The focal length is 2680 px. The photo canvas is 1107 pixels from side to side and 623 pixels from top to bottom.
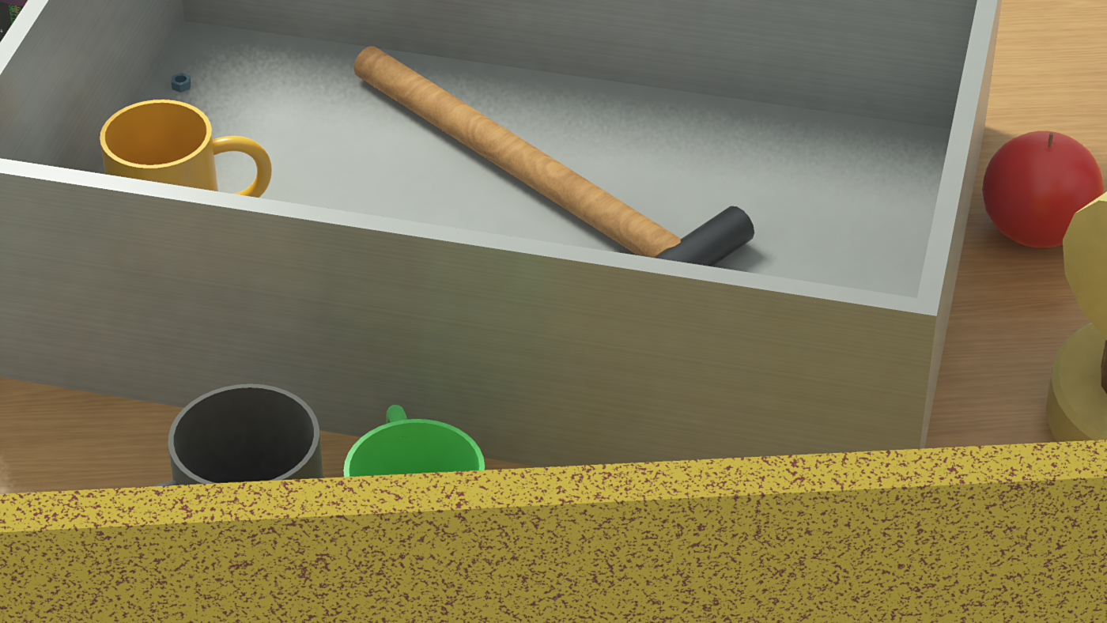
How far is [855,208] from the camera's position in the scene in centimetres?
181.2

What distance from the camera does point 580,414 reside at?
1595 millimetres

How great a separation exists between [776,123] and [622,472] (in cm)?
89.3

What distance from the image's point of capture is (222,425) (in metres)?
1.539

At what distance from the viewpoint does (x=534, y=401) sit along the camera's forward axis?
1.596 meters

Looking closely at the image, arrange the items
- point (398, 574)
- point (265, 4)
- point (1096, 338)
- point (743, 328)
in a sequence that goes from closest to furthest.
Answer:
1. point (398, 574)
2. point (743, 328)
3. point (1096, 338)
4. point (265, 4)

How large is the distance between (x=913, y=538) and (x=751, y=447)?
0.547m

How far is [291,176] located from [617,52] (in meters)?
0.251

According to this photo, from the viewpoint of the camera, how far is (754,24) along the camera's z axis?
185.7 centimetres

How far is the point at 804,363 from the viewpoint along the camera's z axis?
152.6cm

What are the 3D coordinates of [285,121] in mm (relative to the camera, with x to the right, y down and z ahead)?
(-189, -134, 1883)

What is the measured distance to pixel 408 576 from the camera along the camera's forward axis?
40.46 inches

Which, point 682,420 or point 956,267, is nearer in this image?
point 682,420

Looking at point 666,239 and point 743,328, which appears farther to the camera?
point 666,239

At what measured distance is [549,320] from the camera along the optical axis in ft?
5.087

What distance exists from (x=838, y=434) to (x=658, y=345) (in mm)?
118

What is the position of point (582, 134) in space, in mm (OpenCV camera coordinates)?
(20, -123, 1872)
